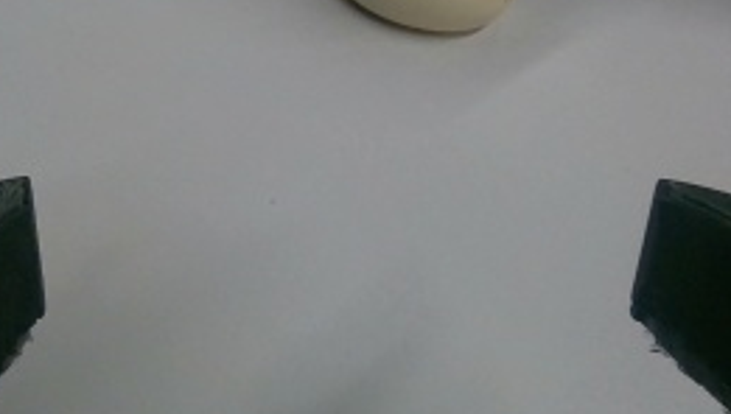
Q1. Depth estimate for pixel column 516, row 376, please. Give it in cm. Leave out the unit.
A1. 19.9

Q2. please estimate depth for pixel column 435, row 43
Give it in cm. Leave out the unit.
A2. 32.0

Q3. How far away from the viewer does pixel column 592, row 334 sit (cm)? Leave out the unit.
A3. 21.9

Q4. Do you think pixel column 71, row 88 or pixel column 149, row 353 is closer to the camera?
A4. pixel column 149, row 353

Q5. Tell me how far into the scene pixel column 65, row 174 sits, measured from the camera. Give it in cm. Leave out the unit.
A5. 20.1

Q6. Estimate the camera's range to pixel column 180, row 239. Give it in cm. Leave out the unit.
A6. 19.7

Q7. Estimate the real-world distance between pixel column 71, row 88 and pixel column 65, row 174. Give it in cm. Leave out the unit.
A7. 4.8

